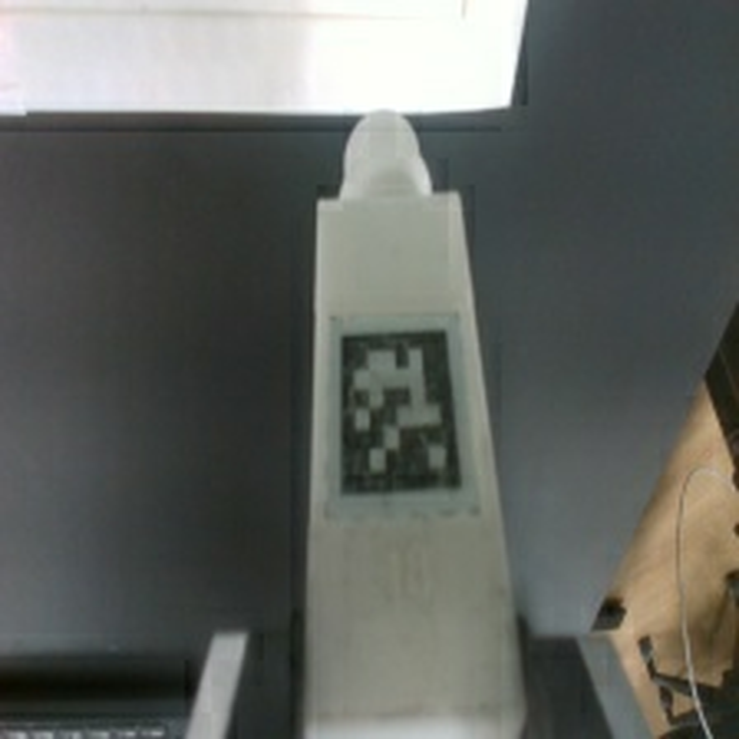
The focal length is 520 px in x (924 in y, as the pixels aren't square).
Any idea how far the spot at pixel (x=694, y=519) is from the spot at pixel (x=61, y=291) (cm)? about 194.2 centimetres
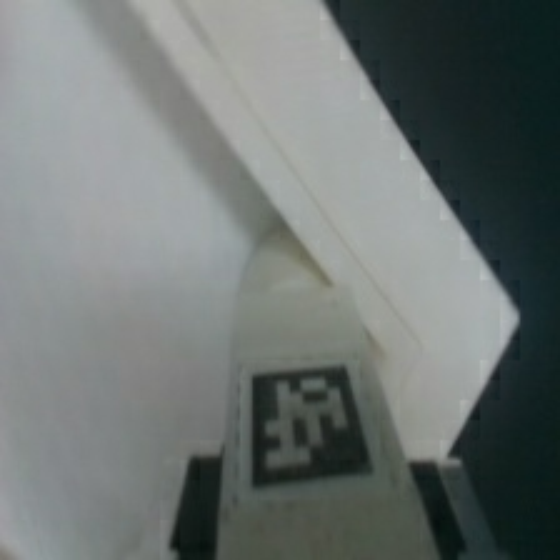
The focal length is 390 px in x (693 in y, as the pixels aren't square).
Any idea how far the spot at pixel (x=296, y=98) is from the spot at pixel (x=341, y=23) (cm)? about 3.3 centimetres
